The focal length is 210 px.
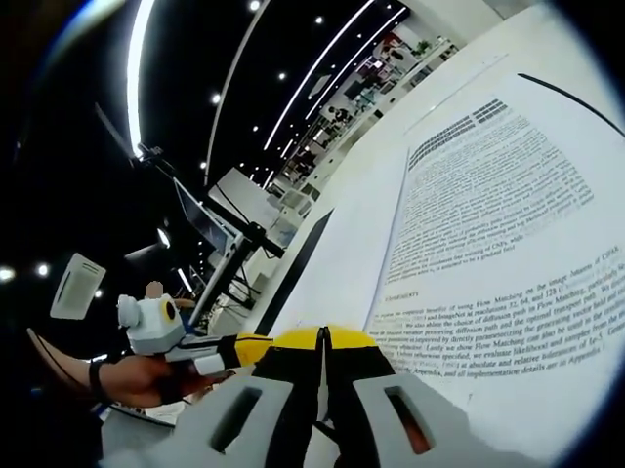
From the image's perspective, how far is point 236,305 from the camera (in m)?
1.540

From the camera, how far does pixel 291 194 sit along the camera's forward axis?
3.322 m

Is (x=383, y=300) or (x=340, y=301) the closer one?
(x=383, y=300)

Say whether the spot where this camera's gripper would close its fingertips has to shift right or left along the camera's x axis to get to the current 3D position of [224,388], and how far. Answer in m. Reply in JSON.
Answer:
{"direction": "left", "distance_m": 0.037}

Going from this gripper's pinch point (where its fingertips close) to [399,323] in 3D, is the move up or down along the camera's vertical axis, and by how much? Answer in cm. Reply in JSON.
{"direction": "up", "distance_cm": 2.0}

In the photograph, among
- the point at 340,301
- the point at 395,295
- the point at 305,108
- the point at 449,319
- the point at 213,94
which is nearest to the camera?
the point at 449,319

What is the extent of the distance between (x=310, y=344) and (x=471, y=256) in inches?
3.37

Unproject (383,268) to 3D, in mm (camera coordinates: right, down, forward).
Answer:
(44, 21, 137)

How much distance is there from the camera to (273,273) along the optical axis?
0.543 meters

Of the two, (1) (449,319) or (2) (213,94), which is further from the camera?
(2) (213,94)

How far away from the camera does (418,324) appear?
0.081 meters

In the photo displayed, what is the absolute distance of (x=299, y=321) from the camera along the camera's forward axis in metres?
0.199

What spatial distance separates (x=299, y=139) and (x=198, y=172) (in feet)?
9.710

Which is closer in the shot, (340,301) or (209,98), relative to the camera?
(340,301)

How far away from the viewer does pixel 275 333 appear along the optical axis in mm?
232

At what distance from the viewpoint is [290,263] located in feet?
1.466

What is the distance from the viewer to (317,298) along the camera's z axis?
0.648 ft

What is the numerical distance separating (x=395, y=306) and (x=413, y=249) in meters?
0.039

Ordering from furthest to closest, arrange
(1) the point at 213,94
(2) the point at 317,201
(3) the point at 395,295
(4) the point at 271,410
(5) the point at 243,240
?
1. (1) the point at 213,94
2. (2) the point at 317,201
3. (5) the point at 243,240
4. (3) the point at 395,295
5. (4) the point at 271,410

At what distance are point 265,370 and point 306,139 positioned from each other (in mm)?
5935

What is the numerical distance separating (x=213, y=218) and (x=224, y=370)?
381 mm

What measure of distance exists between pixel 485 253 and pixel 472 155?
90 millimetres

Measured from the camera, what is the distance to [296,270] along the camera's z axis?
36.7cm

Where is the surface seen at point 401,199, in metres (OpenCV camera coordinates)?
(0.075, -0.036, 0.178)

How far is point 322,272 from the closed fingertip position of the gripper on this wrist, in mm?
116

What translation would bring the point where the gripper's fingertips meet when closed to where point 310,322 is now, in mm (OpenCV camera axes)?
(-13, 14, 52)

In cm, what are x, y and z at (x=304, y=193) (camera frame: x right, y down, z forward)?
(-25.6, -72.9, 325.5)
